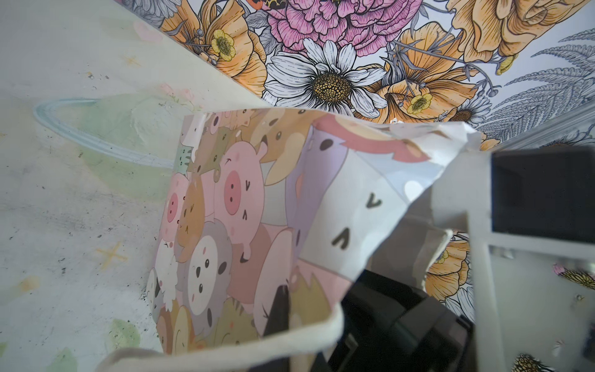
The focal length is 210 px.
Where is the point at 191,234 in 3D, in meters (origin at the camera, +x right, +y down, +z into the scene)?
(-0.092, 0.049, 0.196)

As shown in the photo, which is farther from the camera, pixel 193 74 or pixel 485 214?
pixel 193 74

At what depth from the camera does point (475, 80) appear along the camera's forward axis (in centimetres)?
53.1

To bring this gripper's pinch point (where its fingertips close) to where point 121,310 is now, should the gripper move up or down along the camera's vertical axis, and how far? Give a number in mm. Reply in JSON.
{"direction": "down", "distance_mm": 89}

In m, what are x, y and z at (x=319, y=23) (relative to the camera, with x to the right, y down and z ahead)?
(0.065, -0.321, 0.460)

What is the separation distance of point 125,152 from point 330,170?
13.66 inches

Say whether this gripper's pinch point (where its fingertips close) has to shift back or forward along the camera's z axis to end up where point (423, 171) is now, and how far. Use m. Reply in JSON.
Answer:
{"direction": "back", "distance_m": 0.019}

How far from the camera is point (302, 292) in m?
0.077

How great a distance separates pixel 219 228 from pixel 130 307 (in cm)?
18.6

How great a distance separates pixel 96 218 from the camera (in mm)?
259

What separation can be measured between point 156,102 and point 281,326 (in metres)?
0.426

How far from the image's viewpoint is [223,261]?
0.148 meters

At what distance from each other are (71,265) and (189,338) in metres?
0.180

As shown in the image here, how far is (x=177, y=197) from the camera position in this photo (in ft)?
0.780

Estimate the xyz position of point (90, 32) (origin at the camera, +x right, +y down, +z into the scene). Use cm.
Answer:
(-34.5, -23.6, 35.9)

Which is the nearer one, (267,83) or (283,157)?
(283,157)

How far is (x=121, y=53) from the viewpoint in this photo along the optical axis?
1.241ft

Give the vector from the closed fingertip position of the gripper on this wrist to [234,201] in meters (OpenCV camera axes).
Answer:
(-0.041, -0.035, 0.061)

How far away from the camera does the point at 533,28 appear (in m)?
0.446

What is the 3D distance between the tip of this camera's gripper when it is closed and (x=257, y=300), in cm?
2.8

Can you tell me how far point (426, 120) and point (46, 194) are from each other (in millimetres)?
814

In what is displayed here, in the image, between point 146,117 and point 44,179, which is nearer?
point 44,179

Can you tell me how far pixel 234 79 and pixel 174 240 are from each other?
469mm

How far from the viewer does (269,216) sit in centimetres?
12.2

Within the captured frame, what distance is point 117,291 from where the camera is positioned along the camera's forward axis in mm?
242

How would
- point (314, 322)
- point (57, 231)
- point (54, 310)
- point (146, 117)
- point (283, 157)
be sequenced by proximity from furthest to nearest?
point (146, 117) > point (57, 231) > point (54, 310) > point (283, 157) > point (314, 322)

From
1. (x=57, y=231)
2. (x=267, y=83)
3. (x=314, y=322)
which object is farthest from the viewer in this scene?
(x=267, y=83)
